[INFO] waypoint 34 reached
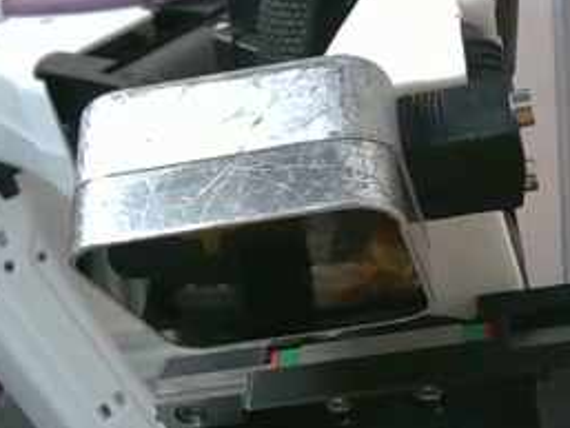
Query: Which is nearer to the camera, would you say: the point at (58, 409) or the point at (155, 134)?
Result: The point at (155, 134)
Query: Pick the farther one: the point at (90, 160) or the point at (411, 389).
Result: The point at (411, 389)
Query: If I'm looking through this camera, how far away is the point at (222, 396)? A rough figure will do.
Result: Around 17 centimetres
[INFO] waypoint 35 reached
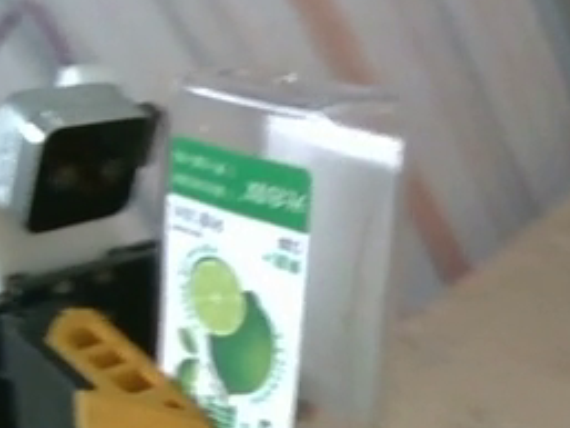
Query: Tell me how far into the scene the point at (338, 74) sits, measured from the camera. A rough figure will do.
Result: Around 84 centimetres
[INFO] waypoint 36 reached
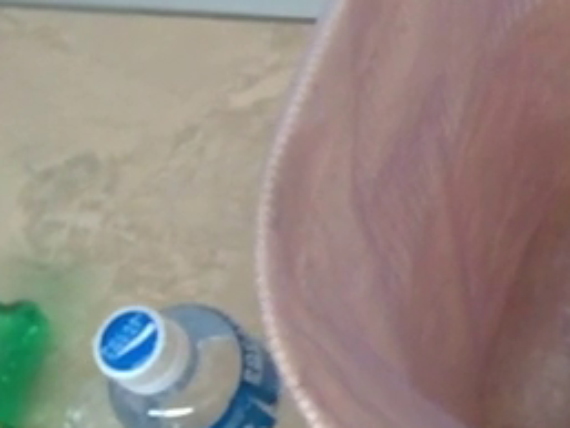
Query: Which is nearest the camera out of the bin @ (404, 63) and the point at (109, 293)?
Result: The bin @ (404, 63)
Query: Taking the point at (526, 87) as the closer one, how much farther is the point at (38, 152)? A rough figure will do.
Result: Around 27 centimetres
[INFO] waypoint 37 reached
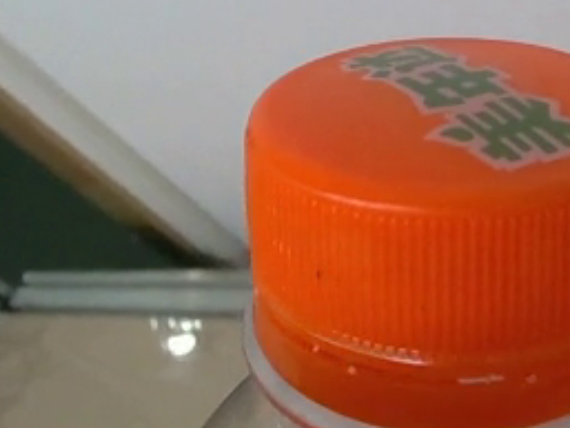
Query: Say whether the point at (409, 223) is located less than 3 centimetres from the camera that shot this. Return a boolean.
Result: False
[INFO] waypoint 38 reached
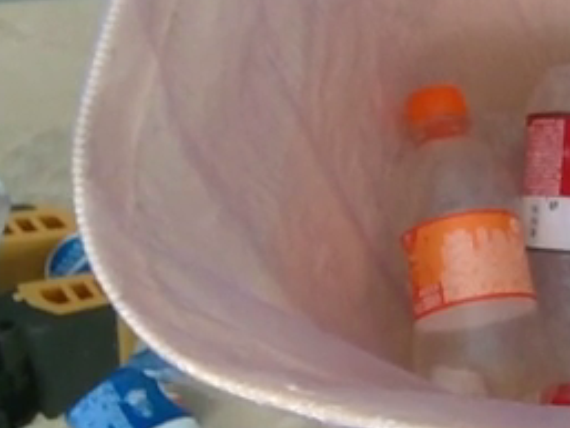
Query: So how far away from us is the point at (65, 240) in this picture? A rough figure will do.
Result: Around 41 centimetres
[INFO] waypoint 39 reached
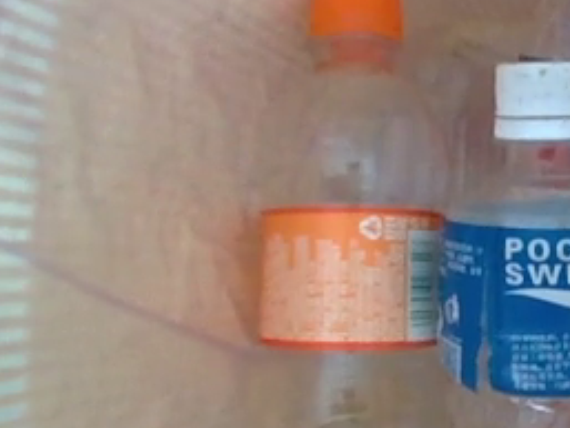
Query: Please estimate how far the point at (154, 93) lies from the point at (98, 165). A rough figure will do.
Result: Around 3 centimetres
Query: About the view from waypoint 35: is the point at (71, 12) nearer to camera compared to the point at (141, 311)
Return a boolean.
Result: False
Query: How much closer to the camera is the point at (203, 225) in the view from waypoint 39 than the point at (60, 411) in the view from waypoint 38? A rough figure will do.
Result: 14 centimetres
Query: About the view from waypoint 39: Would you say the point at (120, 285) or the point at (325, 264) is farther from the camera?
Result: The point at (325, 264)
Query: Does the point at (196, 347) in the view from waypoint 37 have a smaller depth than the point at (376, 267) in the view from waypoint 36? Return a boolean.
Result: False
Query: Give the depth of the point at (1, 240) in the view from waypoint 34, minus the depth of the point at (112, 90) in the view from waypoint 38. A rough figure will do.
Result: 22 centimetres
